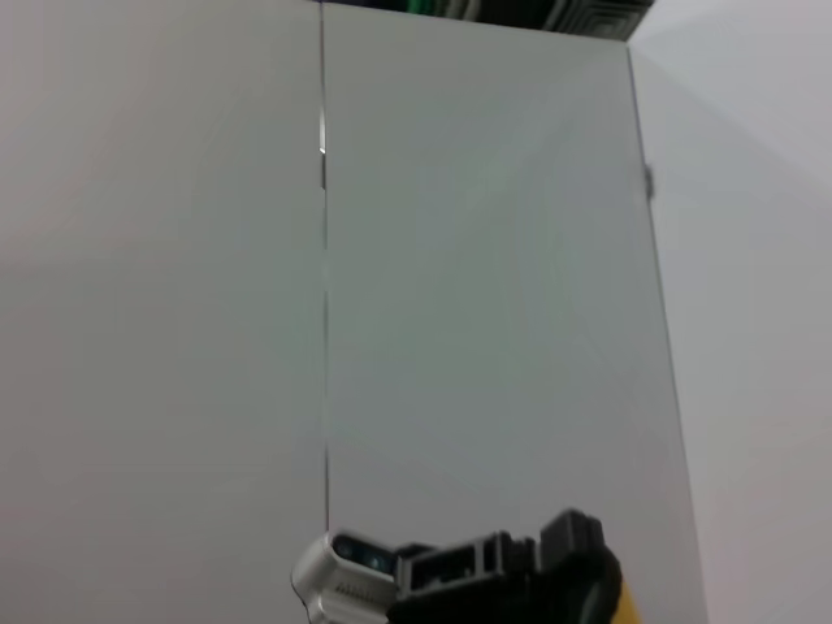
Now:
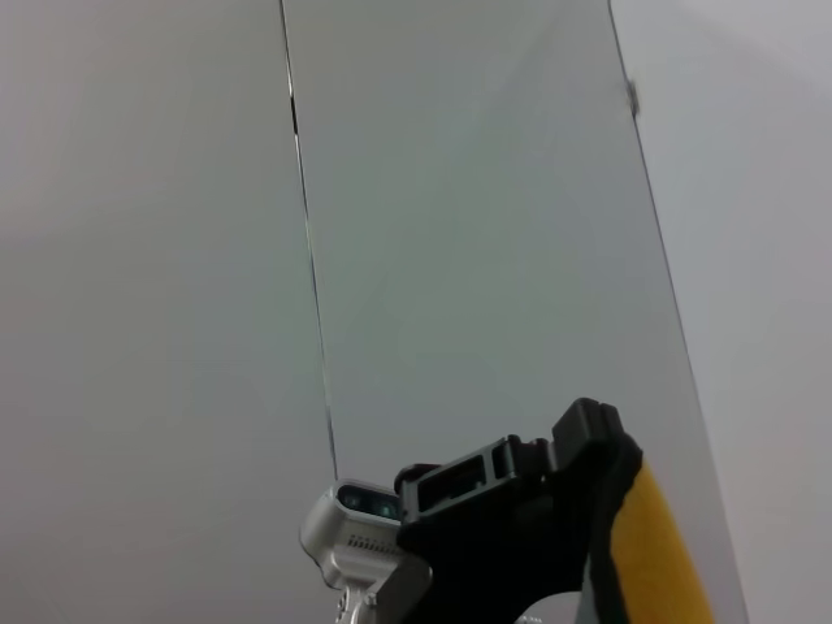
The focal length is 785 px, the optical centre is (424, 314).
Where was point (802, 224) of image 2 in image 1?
[801, 323]
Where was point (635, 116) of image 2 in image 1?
[649, 198]
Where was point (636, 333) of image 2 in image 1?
[632, 410]
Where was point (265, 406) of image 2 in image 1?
[266, 448]
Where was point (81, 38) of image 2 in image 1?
[128, 78]
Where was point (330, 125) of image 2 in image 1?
[356, 182]
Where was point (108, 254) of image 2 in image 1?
[131, 286]
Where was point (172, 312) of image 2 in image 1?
[186, 348]
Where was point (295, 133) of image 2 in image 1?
[323, 187]
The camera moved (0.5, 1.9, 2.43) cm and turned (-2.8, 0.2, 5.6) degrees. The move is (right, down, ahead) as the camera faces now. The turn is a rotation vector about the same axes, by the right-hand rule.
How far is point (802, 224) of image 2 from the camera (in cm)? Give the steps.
Same point in image 1: (801, 323)
Lens distortion: small
Without the rotation = (801, 323) rotated by (2.8, -0.2, -5.6) degrees = (796, 248)
Shift in y = 248 - 224 = 24 px
Pixels from centre = 248 - 314 = -66 px
Depth = (focal length * move down - pixels from centre * move ahead) / shift = (785 * 1.9 - (-66) * 2.43) / 24 = (1491.5 - (-160.38)) / 24 = 1651.88 / 24 = 68.8 cm
